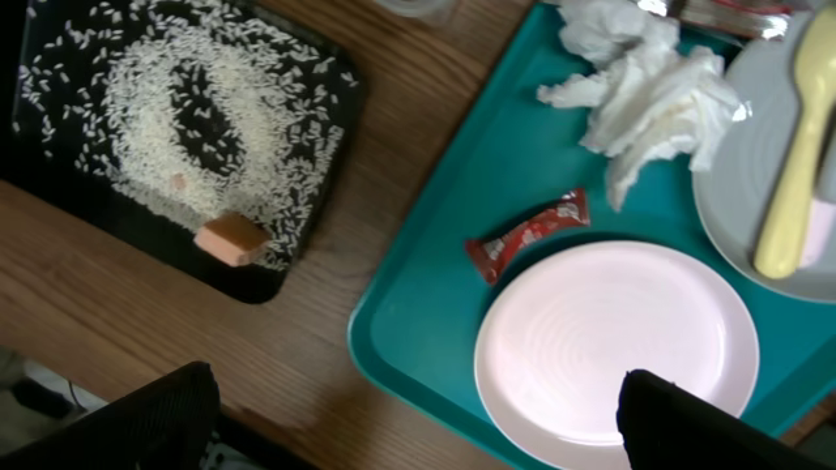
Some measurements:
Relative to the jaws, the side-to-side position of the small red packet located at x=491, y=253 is 5.0 centimeters to the right.
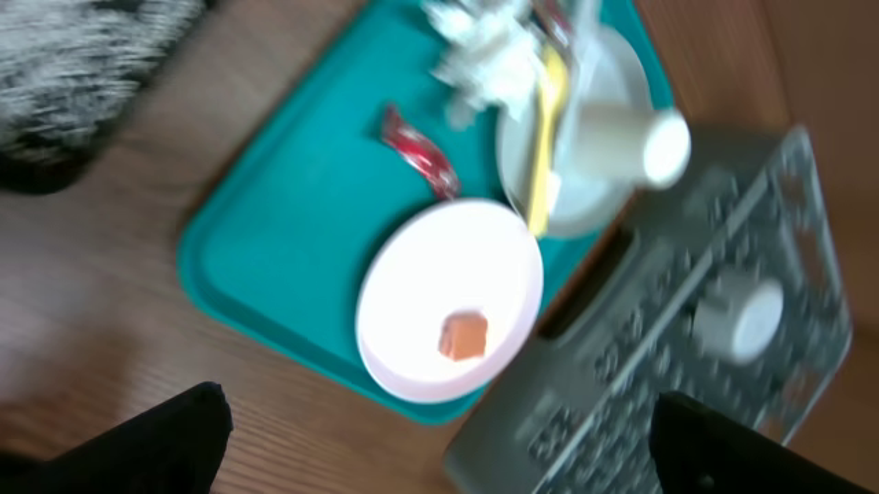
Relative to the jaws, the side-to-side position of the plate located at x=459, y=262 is 1.7 centimeters to the right.
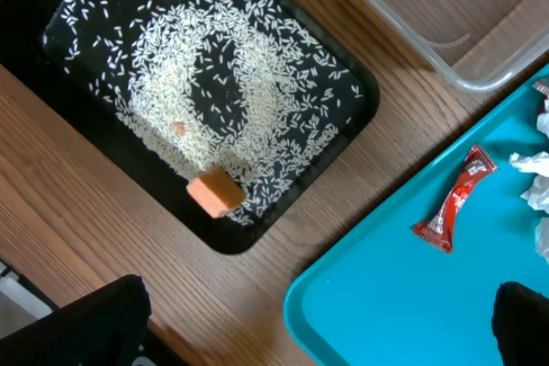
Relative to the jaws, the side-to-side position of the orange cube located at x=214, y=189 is 8.5 centimeters to the left.
